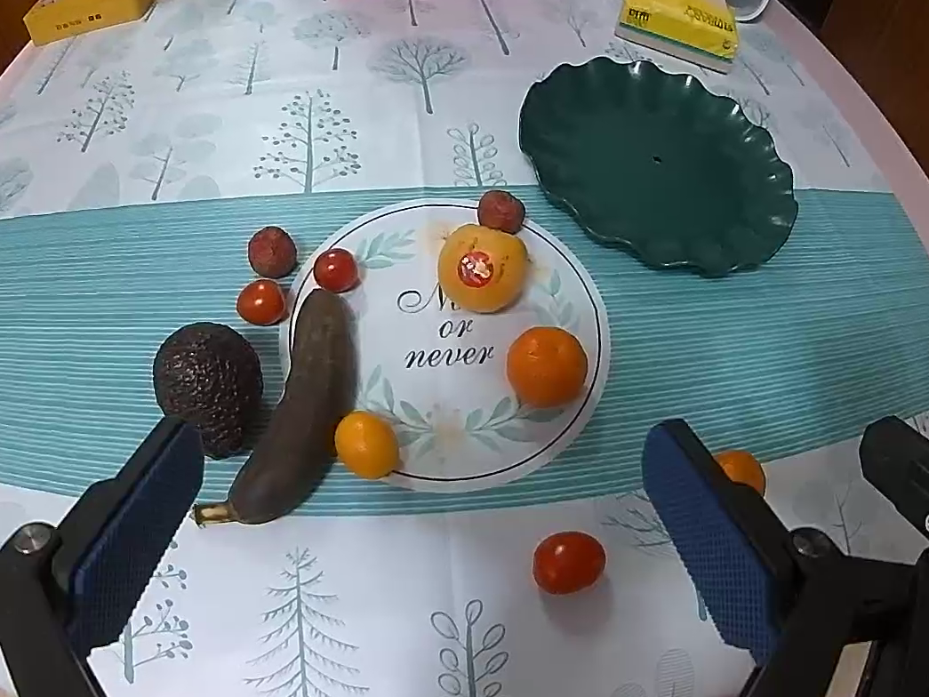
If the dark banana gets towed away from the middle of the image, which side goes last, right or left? right
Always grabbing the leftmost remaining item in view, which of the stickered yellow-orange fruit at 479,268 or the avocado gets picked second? the stickered yellow-orange fruit
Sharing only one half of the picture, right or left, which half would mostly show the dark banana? left
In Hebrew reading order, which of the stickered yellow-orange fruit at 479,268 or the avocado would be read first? the stickered yellow-orange fruit
